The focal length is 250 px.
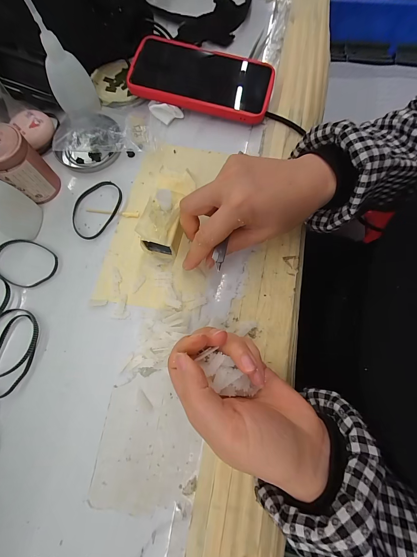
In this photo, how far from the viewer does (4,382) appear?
0.218 m

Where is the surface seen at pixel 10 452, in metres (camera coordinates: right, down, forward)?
(-0.168, 0.148, 0.210)

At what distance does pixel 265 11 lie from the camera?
0.369 metres

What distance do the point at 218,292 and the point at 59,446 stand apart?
0.628ft

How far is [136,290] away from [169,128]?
8.01 inches

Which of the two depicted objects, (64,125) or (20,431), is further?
(64,125)

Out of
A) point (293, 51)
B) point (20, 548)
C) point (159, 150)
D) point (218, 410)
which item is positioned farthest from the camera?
point (293, 51)

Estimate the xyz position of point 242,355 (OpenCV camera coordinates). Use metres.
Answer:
(0.024, 0.054, 0.176)

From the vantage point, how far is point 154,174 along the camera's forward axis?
0.810 feet

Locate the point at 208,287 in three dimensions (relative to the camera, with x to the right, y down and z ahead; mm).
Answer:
(0, 9, 249)

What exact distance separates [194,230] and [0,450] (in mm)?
252

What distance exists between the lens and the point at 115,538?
0.192 m

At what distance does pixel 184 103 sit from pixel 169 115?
0.072 feet

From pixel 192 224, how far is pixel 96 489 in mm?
235

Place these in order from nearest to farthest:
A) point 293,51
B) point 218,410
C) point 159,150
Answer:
1. point 218,410
2. point 159,150
3. point 293,51

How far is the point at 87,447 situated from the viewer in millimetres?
212

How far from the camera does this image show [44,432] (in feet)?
0.704

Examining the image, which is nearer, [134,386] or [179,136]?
[134,386]

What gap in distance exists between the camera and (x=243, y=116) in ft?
0.945

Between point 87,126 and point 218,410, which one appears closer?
point 218,410

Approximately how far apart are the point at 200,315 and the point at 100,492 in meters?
0.164

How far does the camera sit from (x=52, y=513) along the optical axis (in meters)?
0.198

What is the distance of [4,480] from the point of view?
0.668 ft
